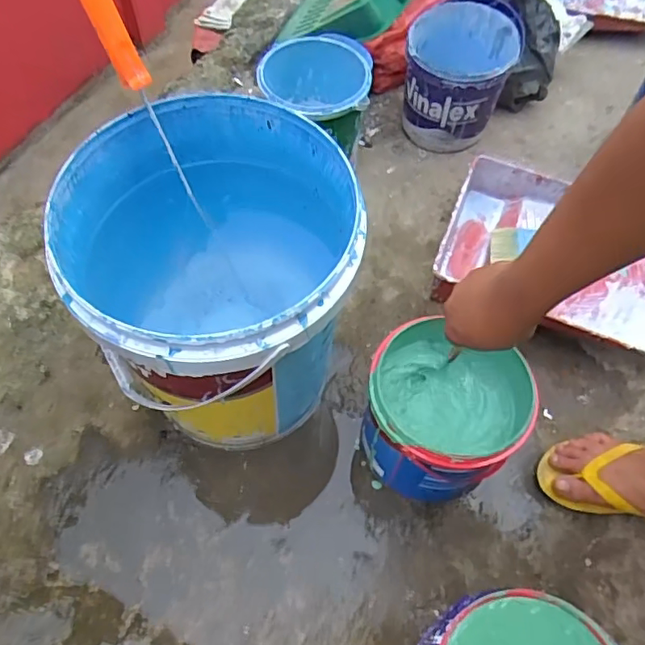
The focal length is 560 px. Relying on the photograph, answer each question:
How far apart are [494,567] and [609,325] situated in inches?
16.04

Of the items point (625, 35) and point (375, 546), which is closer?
point (375, 546)

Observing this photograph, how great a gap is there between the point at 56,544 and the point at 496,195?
913 mm

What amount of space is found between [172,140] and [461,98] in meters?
0.548

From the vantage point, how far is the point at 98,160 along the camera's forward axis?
0.604 m

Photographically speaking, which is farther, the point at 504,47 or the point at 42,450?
the point at 504,47

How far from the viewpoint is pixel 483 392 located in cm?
71.0

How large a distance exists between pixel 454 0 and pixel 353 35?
21.2 centimetres

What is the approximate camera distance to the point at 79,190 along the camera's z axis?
1.947ft

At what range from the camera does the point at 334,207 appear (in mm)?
637

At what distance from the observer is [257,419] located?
774 mm

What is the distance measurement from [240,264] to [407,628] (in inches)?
20.05

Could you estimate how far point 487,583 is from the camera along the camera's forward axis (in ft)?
2.347

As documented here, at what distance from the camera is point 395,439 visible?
2.009 ft

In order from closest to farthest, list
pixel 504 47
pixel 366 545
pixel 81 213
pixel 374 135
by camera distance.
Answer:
pixel 81 213, pixel 366 545, pixel 504 47, pixel 374 135

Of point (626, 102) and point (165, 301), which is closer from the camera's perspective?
point (165, 301)

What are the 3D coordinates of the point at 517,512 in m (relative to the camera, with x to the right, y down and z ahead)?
(0.257, 0.252, 0.758)

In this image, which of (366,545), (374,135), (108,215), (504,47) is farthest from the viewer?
(374,135)

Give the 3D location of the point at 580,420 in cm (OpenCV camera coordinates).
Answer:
(37.7, 14.3, 84.4)

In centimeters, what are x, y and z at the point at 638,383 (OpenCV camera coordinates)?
(47.1, 9.1, 86.6)

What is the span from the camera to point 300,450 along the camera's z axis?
0.852 meters

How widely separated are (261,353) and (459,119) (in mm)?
732

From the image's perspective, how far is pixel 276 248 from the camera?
2.513 ft
